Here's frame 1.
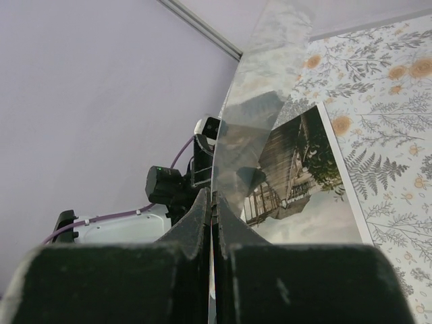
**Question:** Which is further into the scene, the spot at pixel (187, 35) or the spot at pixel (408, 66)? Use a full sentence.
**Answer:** Of the spot at pixel (187, 35) and the spot at pixel (408, 66), the camera is farther from the spot at pixel (187, 35).

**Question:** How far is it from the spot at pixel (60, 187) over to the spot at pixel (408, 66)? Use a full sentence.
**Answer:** The real-world distance between the spot at pixel (60, 187) and the spot at pixel (408, 66) is approximately 35.9 inches.

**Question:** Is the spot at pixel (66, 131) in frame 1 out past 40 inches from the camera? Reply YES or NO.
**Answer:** NO

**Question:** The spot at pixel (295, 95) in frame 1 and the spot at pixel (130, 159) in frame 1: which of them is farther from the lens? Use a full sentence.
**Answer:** As for the spot at pixel (295, 95) in frame 1 and the spot at pixel (130, 159) in frame 1, the farther away is the spot at pixel (130, 159) in frame 1.

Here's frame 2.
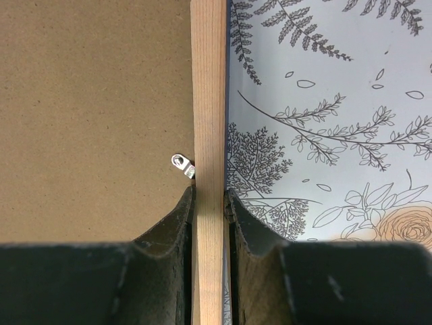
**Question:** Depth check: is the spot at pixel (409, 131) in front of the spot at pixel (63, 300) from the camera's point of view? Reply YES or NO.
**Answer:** NO

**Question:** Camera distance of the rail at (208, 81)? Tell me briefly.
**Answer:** The depth at the rail at (208, 81) is 4.9 inches.

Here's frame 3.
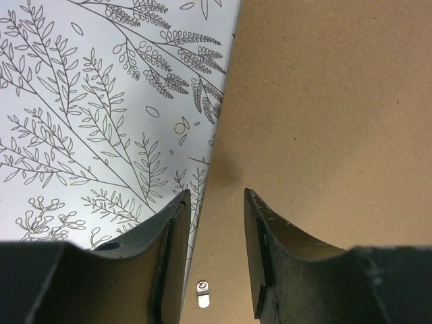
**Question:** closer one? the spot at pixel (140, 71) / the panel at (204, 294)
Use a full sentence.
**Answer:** From the camera's viewpoint, the closer of the spot at pixel (140, 71) and the panel at (204, 294) is the spot at pixel (140, 71).

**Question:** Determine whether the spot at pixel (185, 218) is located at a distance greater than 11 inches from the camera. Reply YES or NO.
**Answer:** NO

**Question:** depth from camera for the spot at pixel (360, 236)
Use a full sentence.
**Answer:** The camera is separated from the spot at pixel (360, 236) by 8.4 inches.

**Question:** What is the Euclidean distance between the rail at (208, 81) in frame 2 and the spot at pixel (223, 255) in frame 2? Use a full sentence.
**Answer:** The real-world distance between the rail at (208, 81) in frame 2 and the spot at pixel (223, 255) in frame 2 is approximately 4.1 inches.

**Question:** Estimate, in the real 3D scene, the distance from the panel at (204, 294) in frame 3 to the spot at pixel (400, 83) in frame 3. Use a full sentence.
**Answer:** In the real scene, the panel at (204, 294) in frame 3 and the spot at pixel (400, 83) in frame 3 are separated by 7.7 inches, point to point.

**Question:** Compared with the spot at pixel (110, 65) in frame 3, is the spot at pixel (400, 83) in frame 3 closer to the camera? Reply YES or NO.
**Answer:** NO

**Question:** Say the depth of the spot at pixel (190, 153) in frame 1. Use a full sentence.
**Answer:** The spot at pixel (190, 153) in frame 1 sits 39.0 inches from the camera.

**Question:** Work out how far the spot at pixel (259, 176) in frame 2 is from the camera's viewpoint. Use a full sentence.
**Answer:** From the lens, the spot at pixel (259, 176) in frame 2 is about 6.1 inches away.

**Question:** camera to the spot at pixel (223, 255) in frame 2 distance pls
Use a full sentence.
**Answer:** From where the picture was taken, the spot at pixel (223, 255) in frame 2 is about 6.5 inches away.

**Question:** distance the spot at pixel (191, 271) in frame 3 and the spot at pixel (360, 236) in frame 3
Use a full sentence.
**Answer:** The straight-line distance between the spot at pixel (191, 271) in frame 3 and the spot at pixel (360, 236) in frame 3 is 5.5 inches.

